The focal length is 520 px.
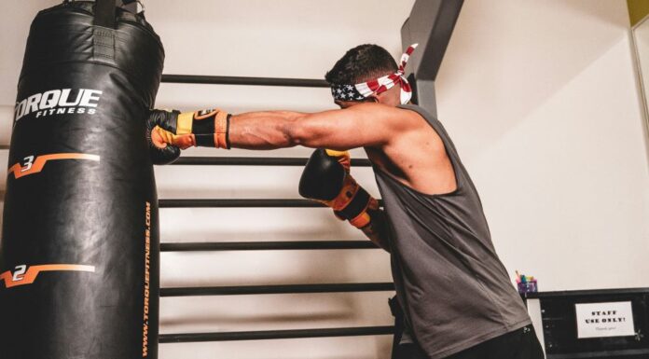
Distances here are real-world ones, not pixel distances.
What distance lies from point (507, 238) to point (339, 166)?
3.51 feet

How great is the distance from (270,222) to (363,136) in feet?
2.93

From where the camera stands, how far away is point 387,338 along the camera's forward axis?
7.52ft

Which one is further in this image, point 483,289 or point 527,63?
point 527,63

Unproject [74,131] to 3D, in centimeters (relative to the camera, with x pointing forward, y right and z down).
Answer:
(126, -60, -11)

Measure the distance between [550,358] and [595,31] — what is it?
178cm

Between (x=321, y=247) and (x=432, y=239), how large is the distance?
0.65m

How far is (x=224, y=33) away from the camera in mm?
2402

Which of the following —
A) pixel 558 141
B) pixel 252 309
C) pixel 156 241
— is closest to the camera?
pixel 156 241

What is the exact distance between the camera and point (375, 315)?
228 cm

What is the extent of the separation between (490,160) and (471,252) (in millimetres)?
1128

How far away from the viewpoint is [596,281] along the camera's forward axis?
2.53 m

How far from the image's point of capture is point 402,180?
159 cm

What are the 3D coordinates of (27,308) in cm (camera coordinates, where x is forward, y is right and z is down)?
(116, -66, 29)

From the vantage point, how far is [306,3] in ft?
8.29

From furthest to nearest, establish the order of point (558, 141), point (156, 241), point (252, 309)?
point (558, 141), point (252, 309), point (156, 241)

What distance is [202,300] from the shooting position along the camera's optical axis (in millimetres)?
2145

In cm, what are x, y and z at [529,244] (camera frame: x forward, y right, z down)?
(251, 98, 31)

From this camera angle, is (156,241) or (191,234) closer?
(156,241)

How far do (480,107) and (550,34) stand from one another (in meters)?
0.61

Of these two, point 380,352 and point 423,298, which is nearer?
point 423,298

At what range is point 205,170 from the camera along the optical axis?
2.25 metres

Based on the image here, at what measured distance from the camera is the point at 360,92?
174 centimetres
